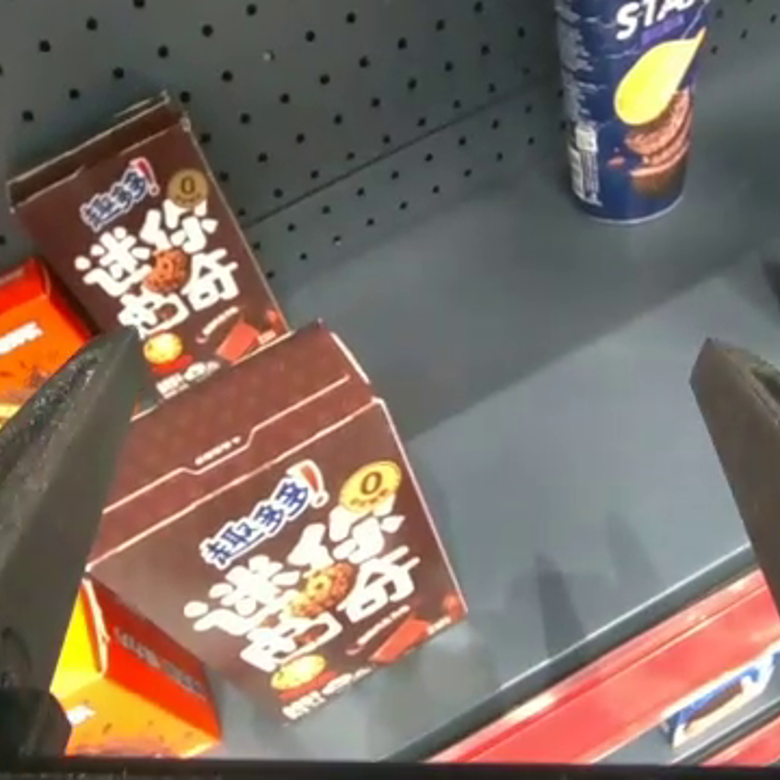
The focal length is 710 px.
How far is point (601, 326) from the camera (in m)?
0.392
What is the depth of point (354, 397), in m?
0.194
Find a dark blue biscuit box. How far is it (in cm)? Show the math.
Location: (629, 42)
Endpoints: (566, 110), (692, 110)
Apparent span = 692 − 566 = 126 px
Physical span ≈ 6.7 cm
Depth = focal length × physical span / apparent span = 710 × 6.7 / 126 = 37.8 cm
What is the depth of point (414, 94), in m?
0.430
